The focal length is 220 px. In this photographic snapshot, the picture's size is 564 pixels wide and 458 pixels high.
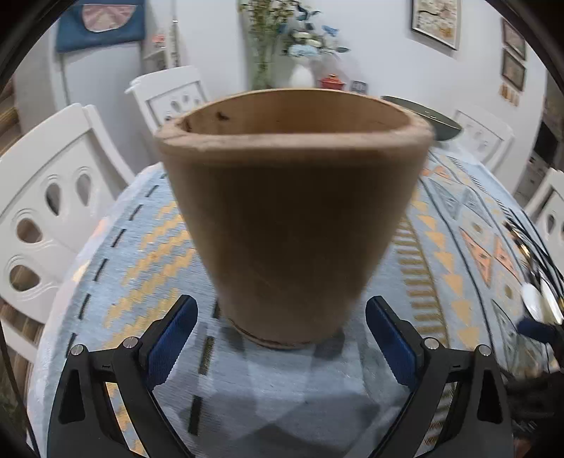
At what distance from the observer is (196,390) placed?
10.3 cm

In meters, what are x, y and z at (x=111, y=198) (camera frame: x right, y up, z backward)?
(-0.299, 0.068, -0.299)

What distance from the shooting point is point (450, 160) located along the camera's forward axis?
0.37 metres

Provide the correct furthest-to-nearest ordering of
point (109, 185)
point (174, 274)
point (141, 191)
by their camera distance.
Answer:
1. point (109, 185)
2. point (141, 191)
3. point (174, 274)

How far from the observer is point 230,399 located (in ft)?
0.33

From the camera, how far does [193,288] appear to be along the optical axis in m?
0.15

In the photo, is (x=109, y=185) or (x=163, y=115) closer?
(x=109, y=185)

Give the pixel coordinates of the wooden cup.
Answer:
[293, 210]

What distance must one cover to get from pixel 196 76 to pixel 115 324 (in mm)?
724

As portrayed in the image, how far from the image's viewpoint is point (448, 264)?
0.17m

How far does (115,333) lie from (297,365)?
0.14 meters

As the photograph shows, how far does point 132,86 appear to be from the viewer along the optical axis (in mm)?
292

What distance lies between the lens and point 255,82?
72.5cm

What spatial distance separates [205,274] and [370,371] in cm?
14.0

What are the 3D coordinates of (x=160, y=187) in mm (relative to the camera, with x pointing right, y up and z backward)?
(-154, 64, -247)

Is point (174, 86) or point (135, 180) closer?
point (135, 180)

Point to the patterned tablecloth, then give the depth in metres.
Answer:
(148, 247), 0.182 metres

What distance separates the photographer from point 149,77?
31.9 centimetres

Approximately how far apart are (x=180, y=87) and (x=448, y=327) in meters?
0.71
